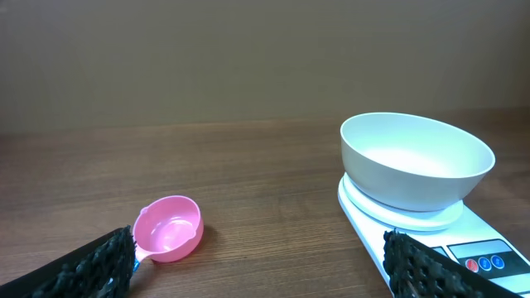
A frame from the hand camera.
<question>What depth would a depth sensor at the camera report for the white bowl located at column 416, row 161, in cm?</question>
<answer>38.3 centimetres</answer>
<question>lateral delta fingertips to the white scale located at column 450, row 228
In cm, please.</question>
<answer>21.1 centimetres right</answer>
<question>Tell me the sideways offset of the pink plastic scoop located at column 168, row 228 relative to the end effector. In cm, please.</question>
<answer>11.5 centimetres left</answer>
